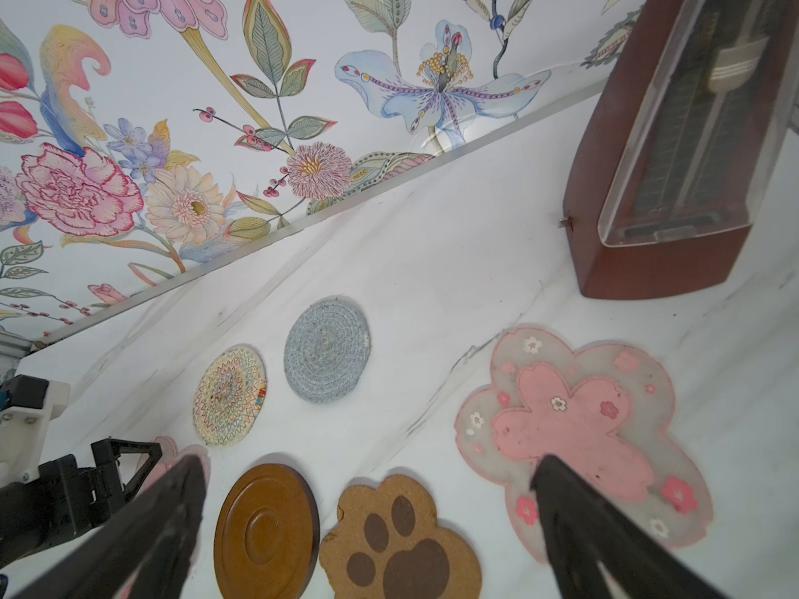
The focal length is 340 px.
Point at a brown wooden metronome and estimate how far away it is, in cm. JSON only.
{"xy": [682, 140], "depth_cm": 17.5}
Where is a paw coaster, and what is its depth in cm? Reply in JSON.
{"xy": [389, 556], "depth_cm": 25.9}
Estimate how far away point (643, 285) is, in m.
0.249
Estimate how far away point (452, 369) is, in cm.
30.1
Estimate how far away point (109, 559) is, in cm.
6.2
